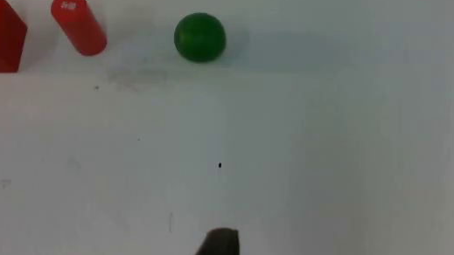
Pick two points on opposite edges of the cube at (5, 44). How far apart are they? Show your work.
Physical size ≈ 6.2 cm
Edges: (5, 0), (5, 72)
Size in pixels = 72 - 0 = 72 px
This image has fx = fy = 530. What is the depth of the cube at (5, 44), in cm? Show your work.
Depth = focal length · physical size / size in pixels = 530 · 6.2 / 72 = 45.6 cm
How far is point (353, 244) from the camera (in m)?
0.415
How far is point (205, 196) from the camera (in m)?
0.431
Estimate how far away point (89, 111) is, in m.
0.461
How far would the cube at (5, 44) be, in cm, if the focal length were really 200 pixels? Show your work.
Depth = focal length · physical size / size in pixels = 200 · 6.2 / 72 = 17.2 cm
